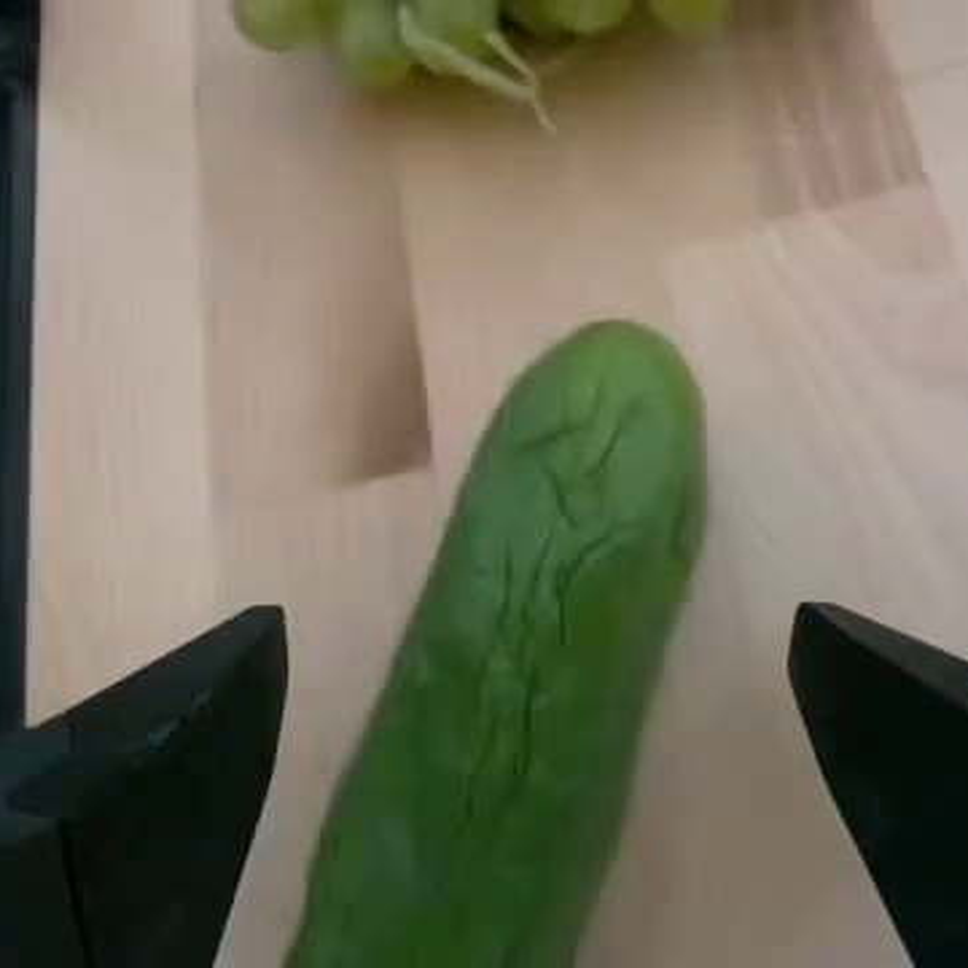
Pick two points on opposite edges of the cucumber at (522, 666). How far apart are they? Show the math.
Physical size ≈ 3.5 cm
Opposite edges: (409, 626), (645, 711)
Size in the image = √((645 - 409)² + (711 - 626)²) = 251 px
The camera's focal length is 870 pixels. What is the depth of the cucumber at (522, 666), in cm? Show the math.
Depth = focal length · physical size / size in the image = 870 · 3.5 / 251 = 12.1 cm
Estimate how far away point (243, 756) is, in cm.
8.9
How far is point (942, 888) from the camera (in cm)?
7.8
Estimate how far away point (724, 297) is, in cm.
15.4
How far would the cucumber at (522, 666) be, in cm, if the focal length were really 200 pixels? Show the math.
Depth = focal length · physical size / size in the image = 200 · 3.5 / 251 = 2.8 cm
